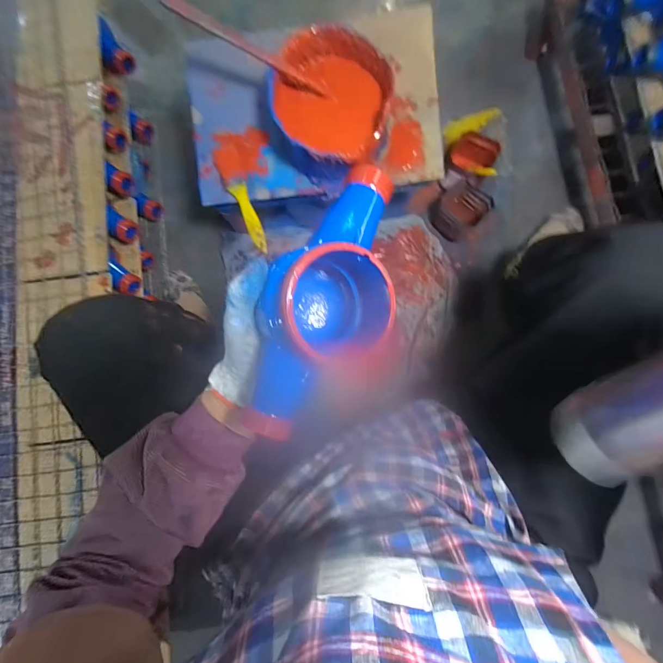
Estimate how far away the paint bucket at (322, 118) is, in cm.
48.7
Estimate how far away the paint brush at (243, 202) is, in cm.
53.9
